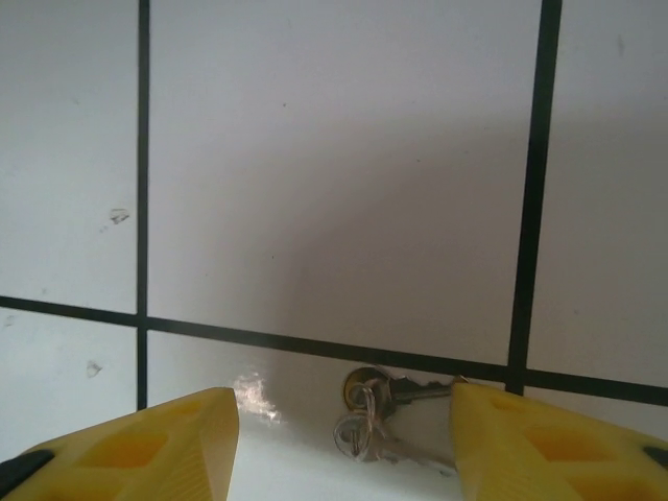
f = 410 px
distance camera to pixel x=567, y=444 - 7.1 cm
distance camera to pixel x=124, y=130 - 11.4 cm
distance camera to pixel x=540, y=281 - 8.9 cm
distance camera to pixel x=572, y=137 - 8.5 cm
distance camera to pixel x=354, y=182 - 9.8 cm
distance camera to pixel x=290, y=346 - 10.6 cm
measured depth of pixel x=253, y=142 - 10.4 cm
